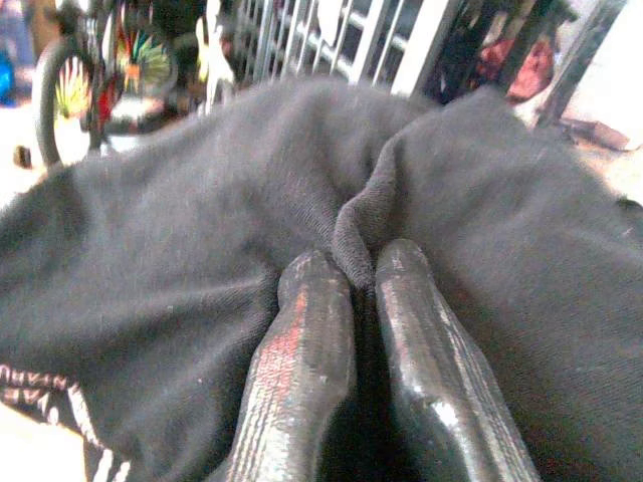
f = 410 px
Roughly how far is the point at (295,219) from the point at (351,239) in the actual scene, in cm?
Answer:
1.9 centimetres.
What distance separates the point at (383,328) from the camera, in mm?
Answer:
68 millimetres.
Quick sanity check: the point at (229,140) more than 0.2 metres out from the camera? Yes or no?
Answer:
No.
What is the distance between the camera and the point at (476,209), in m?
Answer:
0.109 metres.
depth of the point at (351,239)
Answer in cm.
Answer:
9.2 centimetres.
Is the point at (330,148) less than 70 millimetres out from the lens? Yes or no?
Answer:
No.
